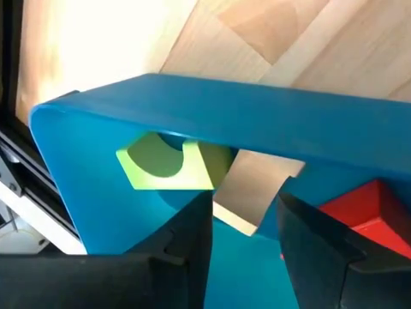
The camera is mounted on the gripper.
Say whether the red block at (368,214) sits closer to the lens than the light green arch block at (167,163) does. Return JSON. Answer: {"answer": true}
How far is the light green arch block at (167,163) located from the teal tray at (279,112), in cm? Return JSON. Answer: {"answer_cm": 8.3}
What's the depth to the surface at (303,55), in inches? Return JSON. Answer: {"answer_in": 4.9}
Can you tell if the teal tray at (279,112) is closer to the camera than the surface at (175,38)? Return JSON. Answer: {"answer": true}
